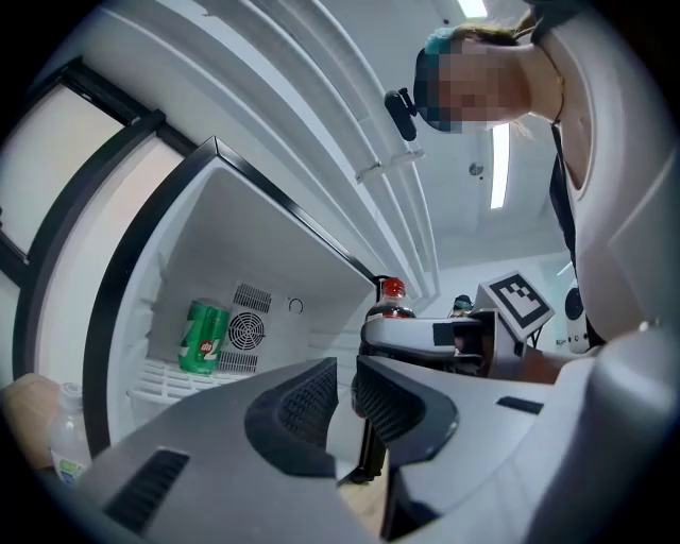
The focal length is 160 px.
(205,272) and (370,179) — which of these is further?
(370,179)

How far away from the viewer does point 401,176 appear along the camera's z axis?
2.859 ft

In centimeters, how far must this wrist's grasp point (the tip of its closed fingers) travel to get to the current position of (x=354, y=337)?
26.1

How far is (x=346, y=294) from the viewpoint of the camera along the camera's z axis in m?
0.396

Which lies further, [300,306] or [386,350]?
[300,306]

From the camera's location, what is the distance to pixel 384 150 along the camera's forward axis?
761 mm

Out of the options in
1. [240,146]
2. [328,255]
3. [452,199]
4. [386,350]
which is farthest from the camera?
[452,199]

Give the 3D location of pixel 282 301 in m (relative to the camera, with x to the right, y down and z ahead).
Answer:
(-0.154, 0.074, 0.398)

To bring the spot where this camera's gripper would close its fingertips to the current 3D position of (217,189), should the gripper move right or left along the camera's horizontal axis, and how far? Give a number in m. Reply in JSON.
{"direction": "left", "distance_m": 0.147}

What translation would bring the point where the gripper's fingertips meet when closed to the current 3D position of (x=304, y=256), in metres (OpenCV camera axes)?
(-0.071, -0.081, 0.160)

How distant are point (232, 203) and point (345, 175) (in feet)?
3.189

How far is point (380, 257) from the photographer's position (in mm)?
1670

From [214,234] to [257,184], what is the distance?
0.123m

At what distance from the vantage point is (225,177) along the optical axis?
135 mm

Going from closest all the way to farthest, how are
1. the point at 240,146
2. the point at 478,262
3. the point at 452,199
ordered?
the point at 240,146, the point at 452,199, the point at 478,262

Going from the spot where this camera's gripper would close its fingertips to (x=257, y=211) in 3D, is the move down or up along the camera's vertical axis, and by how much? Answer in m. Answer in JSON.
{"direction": "up", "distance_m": 0.129}

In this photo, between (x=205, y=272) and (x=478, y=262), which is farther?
(x=478, y=262)

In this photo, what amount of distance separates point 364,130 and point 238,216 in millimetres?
892

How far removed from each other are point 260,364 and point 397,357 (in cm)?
32.8

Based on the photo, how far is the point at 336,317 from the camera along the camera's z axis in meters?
0.403

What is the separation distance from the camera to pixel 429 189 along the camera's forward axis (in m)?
2.142

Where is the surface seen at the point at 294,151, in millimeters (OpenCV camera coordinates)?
(-271, -707, 783)

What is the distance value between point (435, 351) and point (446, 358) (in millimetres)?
14

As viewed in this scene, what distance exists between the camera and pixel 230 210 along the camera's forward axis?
173 millimetres

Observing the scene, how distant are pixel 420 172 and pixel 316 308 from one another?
243.7cm

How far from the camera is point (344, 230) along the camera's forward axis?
3.616ft

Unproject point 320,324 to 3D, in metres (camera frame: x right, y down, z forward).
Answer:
(-0.057, 0.142, 0.422)
